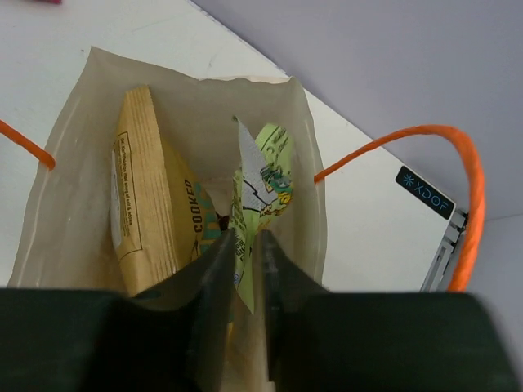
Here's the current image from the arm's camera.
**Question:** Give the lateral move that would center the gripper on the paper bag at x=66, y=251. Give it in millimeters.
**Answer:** 98 millimeters to the left

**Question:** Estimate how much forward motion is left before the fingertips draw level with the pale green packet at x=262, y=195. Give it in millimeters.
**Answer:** approx. 13 millimeters

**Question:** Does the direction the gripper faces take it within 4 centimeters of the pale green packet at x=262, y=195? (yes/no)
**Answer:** yes

